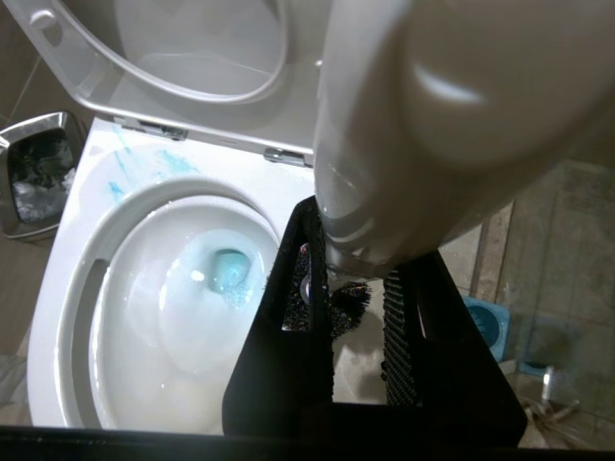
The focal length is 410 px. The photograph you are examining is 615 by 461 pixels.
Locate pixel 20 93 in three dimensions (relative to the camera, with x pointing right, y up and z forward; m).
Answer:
(-0.554, 0.266, 0.794)

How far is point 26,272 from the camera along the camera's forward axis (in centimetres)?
92.2

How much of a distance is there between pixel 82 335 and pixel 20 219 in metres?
0.291

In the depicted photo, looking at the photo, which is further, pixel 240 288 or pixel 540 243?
pixel 540 243

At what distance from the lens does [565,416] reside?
52.6 cm

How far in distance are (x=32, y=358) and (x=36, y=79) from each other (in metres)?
0.582

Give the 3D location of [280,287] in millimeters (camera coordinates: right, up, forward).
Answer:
(-6, -13, 95)

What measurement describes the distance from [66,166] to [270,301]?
0.927 metres

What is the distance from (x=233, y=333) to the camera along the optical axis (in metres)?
0.671

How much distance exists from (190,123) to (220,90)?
0.292 ft

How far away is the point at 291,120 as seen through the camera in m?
0.463

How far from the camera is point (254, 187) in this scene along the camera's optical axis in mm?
556

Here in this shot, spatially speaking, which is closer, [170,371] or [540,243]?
[170,371]

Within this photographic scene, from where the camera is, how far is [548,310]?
0.857 meters

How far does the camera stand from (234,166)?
564 mm

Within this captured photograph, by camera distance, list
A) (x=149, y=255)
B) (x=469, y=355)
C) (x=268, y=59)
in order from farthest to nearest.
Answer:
(x=149, y=255) → (x=268, y=59) → (x=469, y=355)

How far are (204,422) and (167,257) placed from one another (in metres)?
0.262

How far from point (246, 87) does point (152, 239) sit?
32.2cm

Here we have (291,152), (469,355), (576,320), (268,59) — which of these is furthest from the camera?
(576,320)

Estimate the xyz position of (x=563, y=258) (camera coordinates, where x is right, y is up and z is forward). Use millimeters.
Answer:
(556, -60, 881)

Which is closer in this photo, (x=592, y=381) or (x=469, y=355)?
(x=469, y=355)

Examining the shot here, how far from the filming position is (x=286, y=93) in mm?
418

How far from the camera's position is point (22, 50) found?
774 mm
